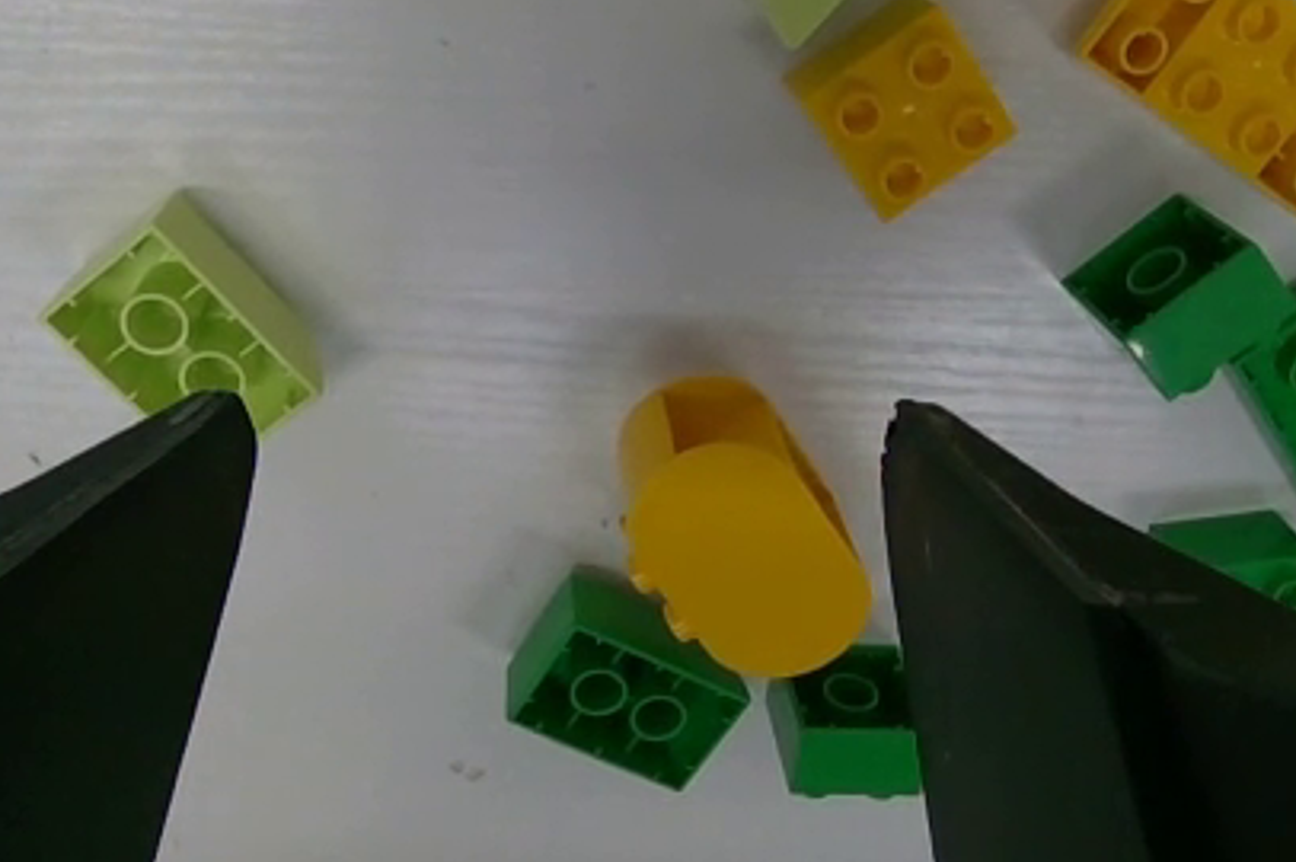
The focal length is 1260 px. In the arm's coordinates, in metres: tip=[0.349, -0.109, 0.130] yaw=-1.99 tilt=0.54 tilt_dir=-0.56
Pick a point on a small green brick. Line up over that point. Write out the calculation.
Small green brick: pixel (1182, 288)
Where the gripper would land: (525, 172)
Gap right in the image ≈ 0.131 m
Gap up in the image ≈ -0.019 m
Image right, in the arm's axes = (cos(yaw), sin(yaw)) = (cos(-1.99), sin(-1.99)) = (-0.407, -0.913)
Image up, in the arm's axes = (-sin(yaw), cos(yaw)) = (0.913, -0.407)
Move = gap right · image right + gap up · image up = 0.131 · (-0.407, -0.913) + (-0.019) · (0.913, -0.407) = (-0.071, -0.112) m
Target = tip + move = (0.349, -0.109) + (-0.071, -0.112) = (0.278, -0.221) m
Distance to move = √((-0.071)² + (-0.112)²) = 0.133 m
Lined up already (within 0.02 m)? 0.133 ≥ 0.02, so no
